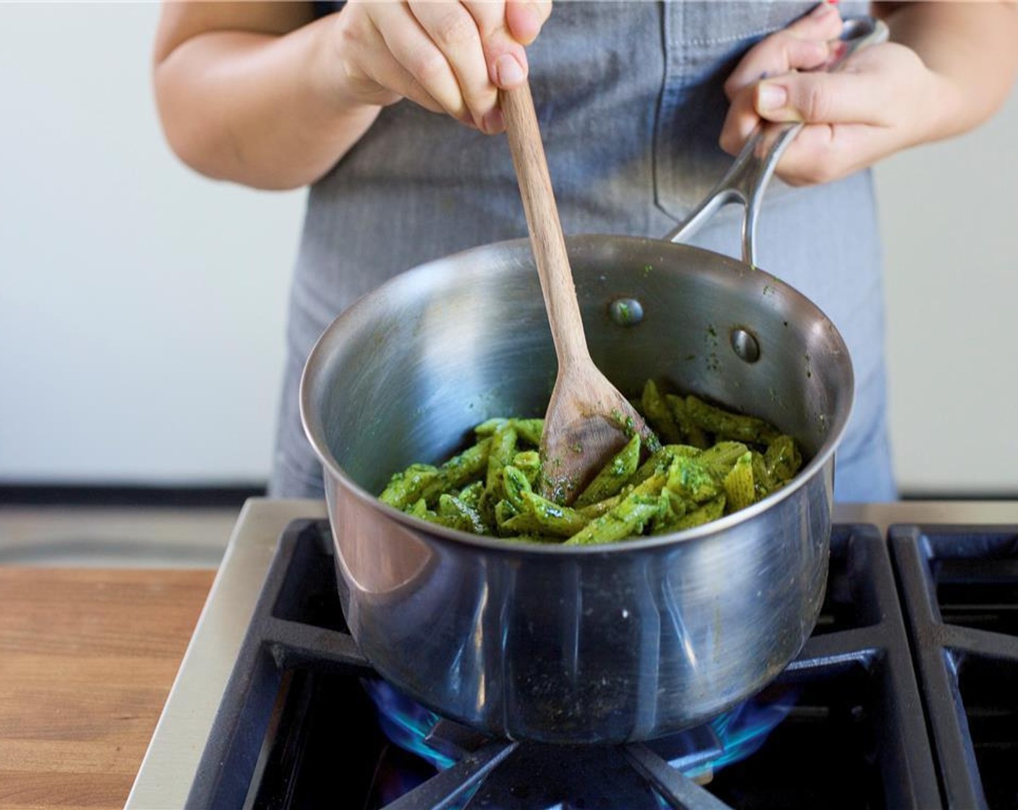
The additional distance from the camera to the point at (379, 469), beyond the pot rim at (560, 547), is 196 millimetres.
Of the point at (428, 168) and the wooden spoon, the shallower in depth is the wooden spoon.
The distance from the camera to the stainless steel saucepan is 567 millimetres.
Along the camera's viewing axis, the point at (583, 73) is 842 millimetres out.
